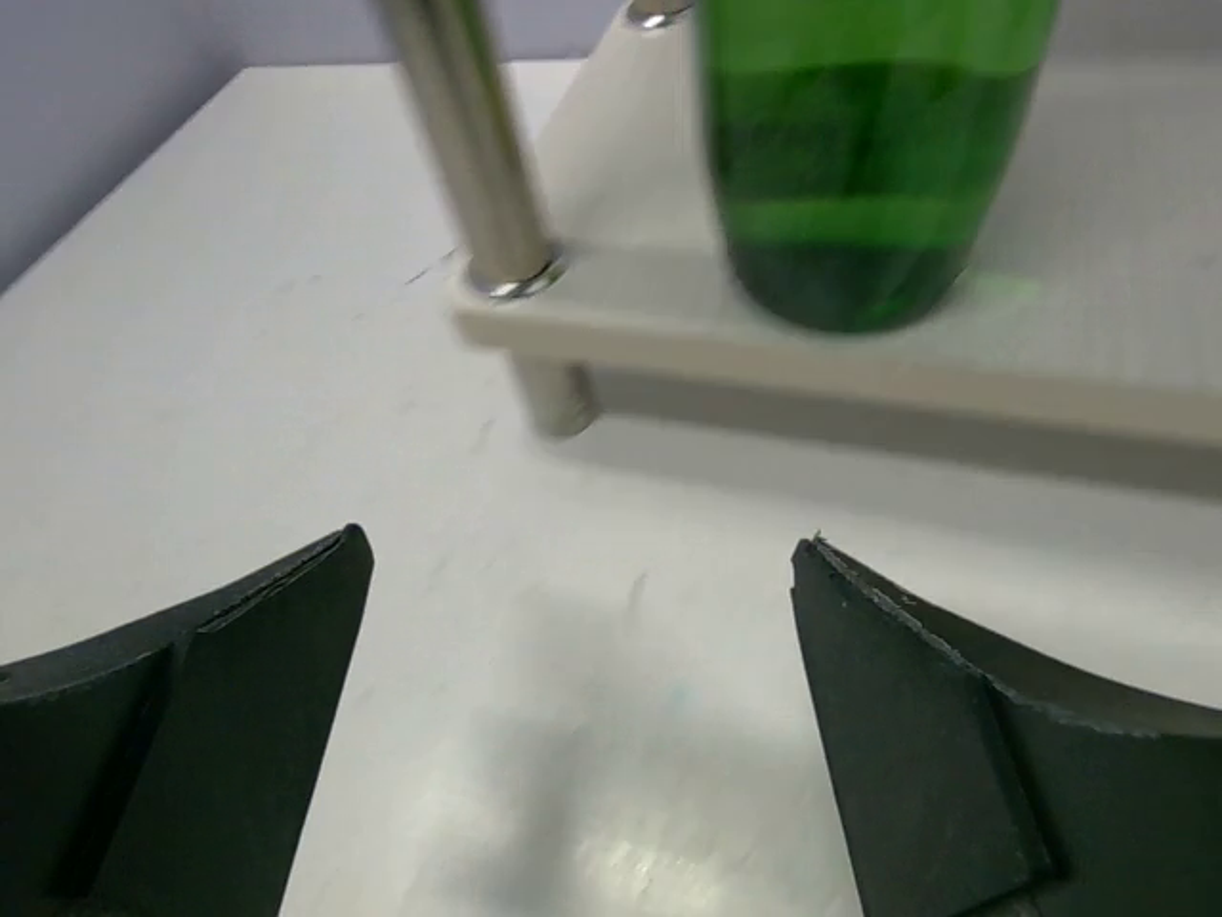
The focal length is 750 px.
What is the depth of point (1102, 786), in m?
0.055
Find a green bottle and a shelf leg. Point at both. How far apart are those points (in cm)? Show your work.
Green bottle: pixel (863, 119), depth: about 14.1 cm
Shelf leg: pixel (558, 390), depth: about 24.8 cm
Gap across the image: about 7.7 cm
Depth gap = 24.8 - 14.1 = 10.7 cm
Straight-line distance = sqrt(gap across the image^2 + depth gap^2) = sqrt(7.7^2 + 10.7^2) = 13.2 cm
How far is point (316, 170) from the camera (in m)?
0.400
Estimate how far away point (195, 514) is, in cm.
27.1
